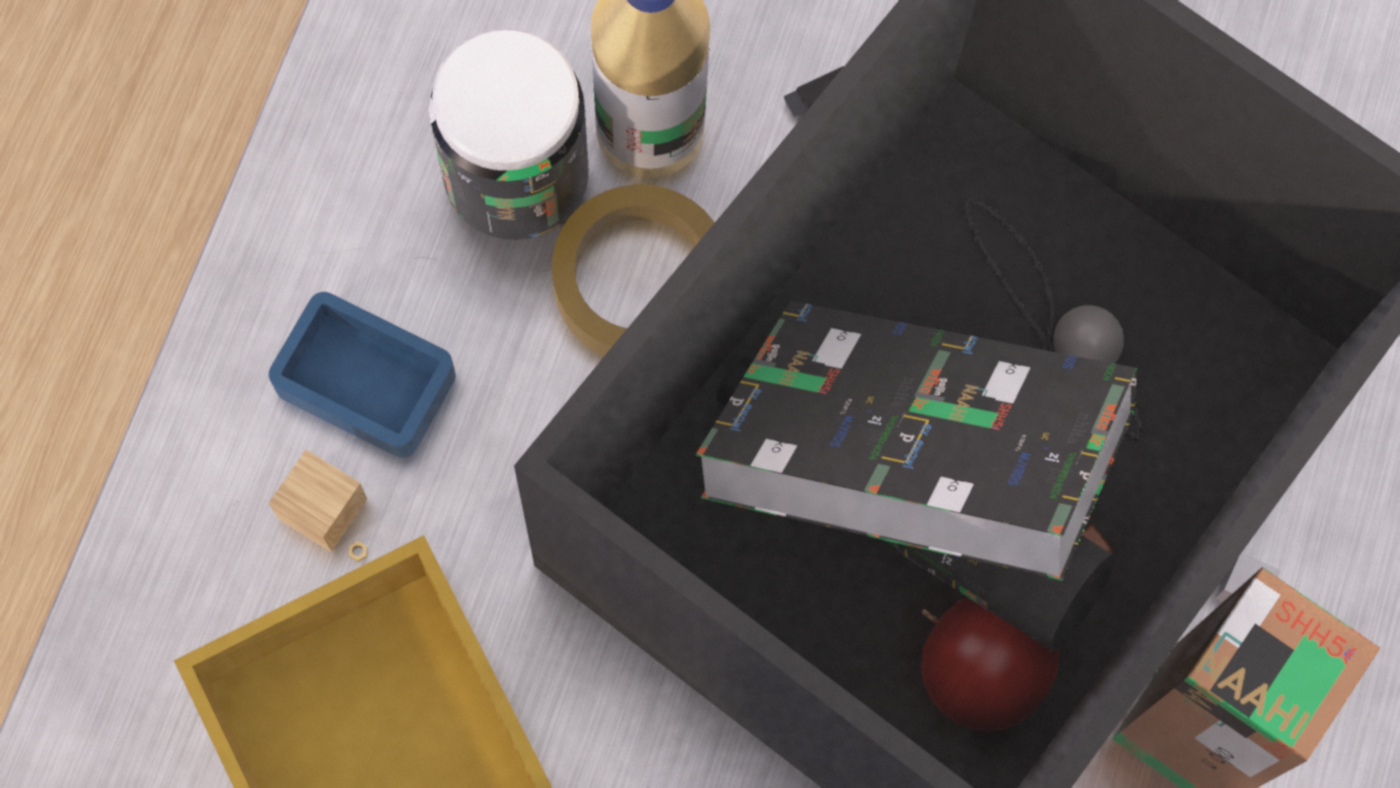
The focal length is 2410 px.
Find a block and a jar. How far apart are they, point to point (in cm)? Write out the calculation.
Block: pixel (318, 500), depth ≈ 133.6 cm
Jar: pixel (510, 134), depth ≈ 131.3 cm
Offset in the image plane ≈ 22.7 cm
Depth offset = 133.6 − 131.3 = 2.3 cm
Total distance = √(offset in the image plane² + depth offset²) = √(22.7² + 2.3²) = 22.8 cm
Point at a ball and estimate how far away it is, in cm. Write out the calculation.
Location: (1089, 334)
Edges: (1057, 325), (1123, 338)
Span in the image = √((1123 − 1057)² + (338 − 325)²) = 67 px
Physical span ≈ 3.8 cm
Distance = focal length × physical span / span in the image = 2410 × 3.8 / 67 = 136.7 cm
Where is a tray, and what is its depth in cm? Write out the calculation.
Location: (362, 374)
Edges: (288, 336), (437, 411)
Span in the image = √((437 − 288)² + (411 − 336)²) = 167 px
Physical span ≈ 9.6 cm
Distance = focal length × physical span / span in the image = 2410 × 9.6 / 167 = 138.5 cm
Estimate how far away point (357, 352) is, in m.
1.397
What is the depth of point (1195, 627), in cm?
130.9
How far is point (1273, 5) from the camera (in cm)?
147.6
